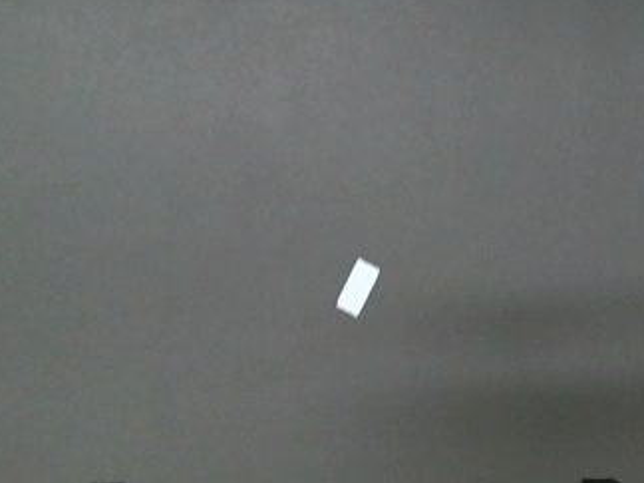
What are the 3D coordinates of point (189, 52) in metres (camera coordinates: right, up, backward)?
(-0.089, 0.130, -0.542)

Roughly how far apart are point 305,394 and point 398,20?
0.27 meters

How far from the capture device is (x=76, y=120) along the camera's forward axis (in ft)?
1.83

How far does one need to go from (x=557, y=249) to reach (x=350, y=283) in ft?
0.48

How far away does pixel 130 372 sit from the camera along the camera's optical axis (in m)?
0.57

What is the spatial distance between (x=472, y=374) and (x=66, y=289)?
0.972ft

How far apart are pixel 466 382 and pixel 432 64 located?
0.741ft

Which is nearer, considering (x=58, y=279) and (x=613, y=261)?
(x=613, y=261)

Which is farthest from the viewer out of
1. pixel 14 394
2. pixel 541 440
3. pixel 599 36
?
pixel 14 394

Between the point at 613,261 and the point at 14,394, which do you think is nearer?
the point at 613,261

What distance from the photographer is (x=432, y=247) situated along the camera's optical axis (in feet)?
1.77

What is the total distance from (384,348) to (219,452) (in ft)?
0.47

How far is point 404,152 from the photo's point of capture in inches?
20.98

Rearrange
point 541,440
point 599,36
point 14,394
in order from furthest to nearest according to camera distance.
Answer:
point 14,394, point 541,440, point 599,36

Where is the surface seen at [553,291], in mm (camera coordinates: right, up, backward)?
(164, -35, -532)

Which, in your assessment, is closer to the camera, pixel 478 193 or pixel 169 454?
pixel 478 193

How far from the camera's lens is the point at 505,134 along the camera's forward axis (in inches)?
20.61

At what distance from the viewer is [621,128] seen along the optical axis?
0.51m

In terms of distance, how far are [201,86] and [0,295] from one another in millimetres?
209

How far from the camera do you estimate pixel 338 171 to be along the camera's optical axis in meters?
0.54

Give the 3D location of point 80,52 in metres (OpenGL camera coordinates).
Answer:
(-0.165, 0.130, -0.551)

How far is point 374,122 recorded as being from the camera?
20.98 inches

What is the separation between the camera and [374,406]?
21.91 inches
